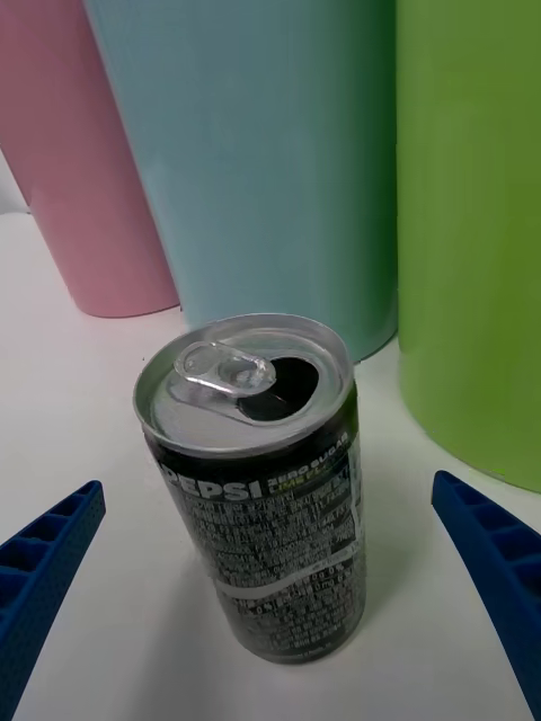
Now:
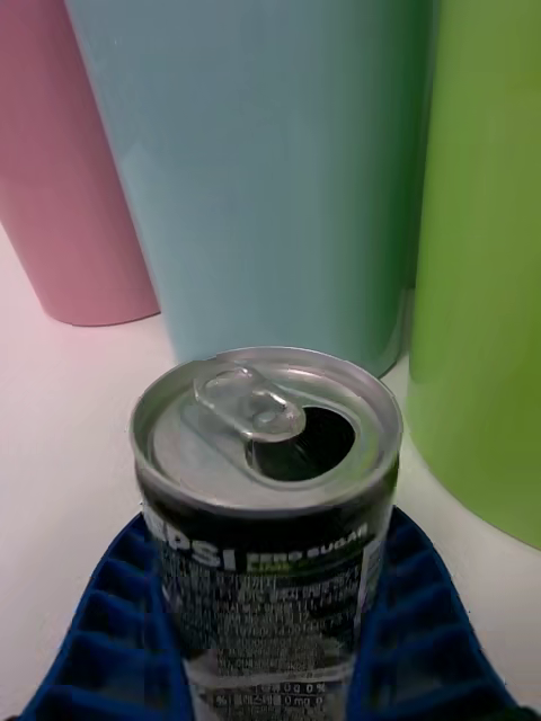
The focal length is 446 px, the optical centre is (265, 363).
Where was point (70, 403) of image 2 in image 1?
[104, 383]
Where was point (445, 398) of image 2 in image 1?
[425, 361]
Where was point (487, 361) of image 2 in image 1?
[453, 323]
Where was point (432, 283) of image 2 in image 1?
[409, 261]
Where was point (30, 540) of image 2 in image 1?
[73, 490]
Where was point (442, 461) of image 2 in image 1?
[427, 420]
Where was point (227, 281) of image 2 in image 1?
[238, 268]
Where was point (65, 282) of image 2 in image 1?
[99, 278]
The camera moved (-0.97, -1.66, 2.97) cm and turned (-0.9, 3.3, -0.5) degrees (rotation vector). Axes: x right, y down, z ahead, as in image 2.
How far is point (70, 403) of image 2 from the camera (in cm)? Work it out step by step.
Same point in image 1: (104, 383)
Lens distortion: small
Corrected for the turn = (104, 383) rotated by (0.9, -3.3, 0.5) degrees = (74, 375)
Shift in y = 375 − 403 = -28 px
Pixels from centre = 375 − 363 = 12 px
Depth = (focal length × move down − pixels from centre × move ahead) ÷ shift = (446 × (-1.66) − 12 × 2.97) ÷ (-28) = (-740.36 − 35.64) ÷ (-28) = -776 ÷ (-28) = 27.7 cm
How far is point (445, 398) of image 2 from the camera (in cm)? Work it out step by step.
Same point in image 1: (425, 361)
Lens distortion: small
Corrected for the turn = (425, 361) rotated by (0.9, -3.3, 0.5) degrees = (397, 355)
Shift in x = 397 − 445 = -48 px
Pixels from centre = 397 − 265 = 132 px
Depth = (focal length × move right − pixels from centre × move ahead) ÷ shift = (446 × (-0.97) − 132 × 2.97) ÷ (-48) = (-432.62 − 392.04) ÷ (-48) = -824.66 ÷ (-48) = 17.2 cm
